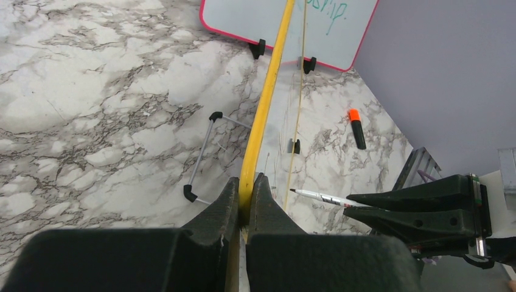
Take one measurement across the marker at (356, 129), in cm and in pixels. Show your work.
Physical size ≈ 10.8 cm
Opposite edges: (352, 108), (361, 149)
Size in pixels = √((361 − 352)² + (149 − 108)²) = 42 px
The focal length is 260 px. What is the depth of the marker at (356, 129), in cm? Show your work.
Depth = focal length × physical size ÷ size in pixels = 260 × 10.8 ÷ 42 = 66.9 cm
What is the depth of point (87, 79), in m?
0.345
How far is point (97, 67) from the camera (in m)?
0.359
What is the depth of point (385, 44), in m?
0.745
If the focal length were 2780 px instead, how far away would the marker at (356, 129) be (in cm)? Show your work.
Depth = focal length × physical size ÷ size in pixels = 2780 × 10.8 ÷ 42 = 714.9 cm
